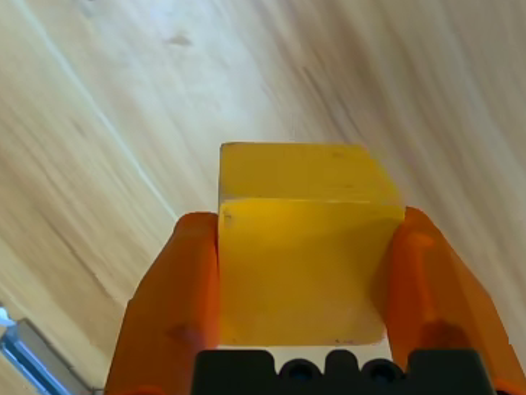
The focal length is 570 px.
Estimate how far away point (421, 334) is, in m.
0.103
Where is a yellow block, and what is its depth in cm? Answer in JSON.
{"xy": [311, 211], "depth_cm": 12.4}
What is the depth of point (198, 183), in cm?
28.8
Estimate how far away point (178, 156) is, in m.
0.283
